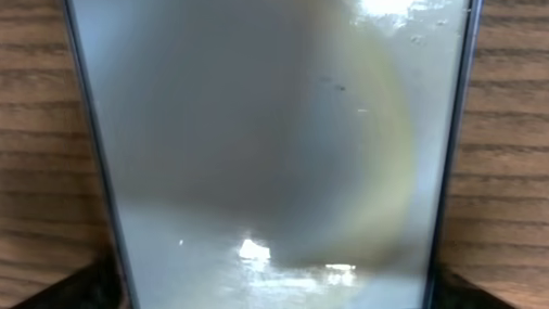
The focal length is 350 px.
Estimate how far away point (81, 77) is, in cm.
7.8
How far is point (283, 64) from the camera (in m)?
0.071
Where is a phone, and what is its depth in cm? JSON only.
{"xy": [275, 71], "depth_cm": 7.1}
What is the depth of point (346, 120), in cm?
7.4
